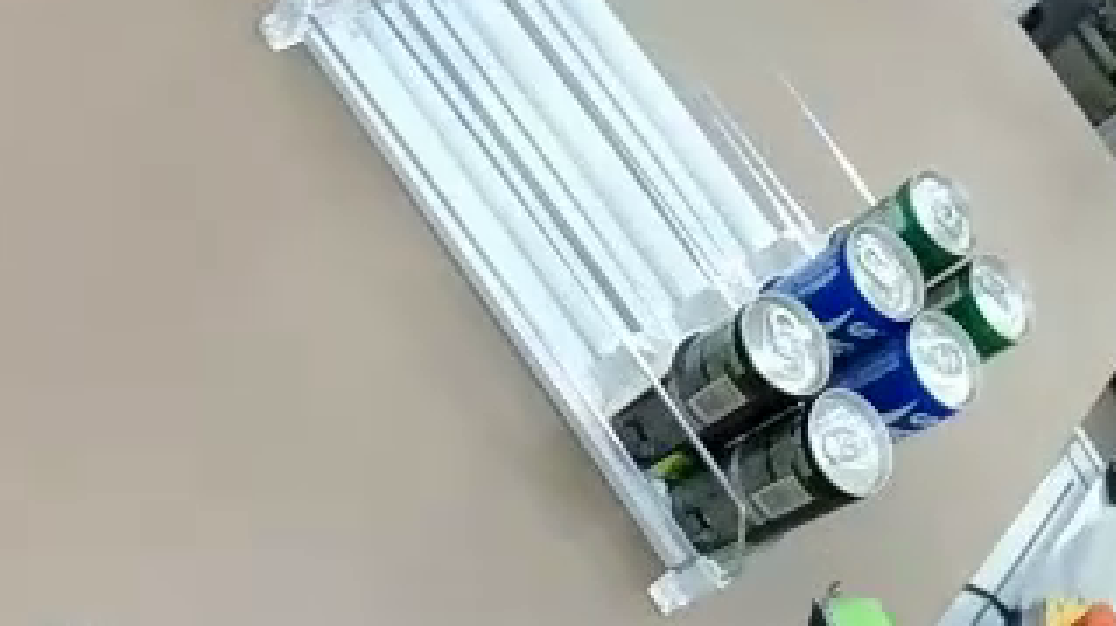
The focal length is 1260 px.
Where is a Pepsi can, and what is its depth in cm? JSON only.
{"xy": [858, 285], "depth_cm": 57.6}
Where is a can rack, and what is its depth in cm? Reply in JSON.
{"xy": [599, 197], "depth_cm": 72.2}
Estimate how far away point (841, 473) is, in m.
0.545
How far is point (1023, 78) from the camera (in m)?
1.002
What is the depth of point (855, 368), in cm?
60.0
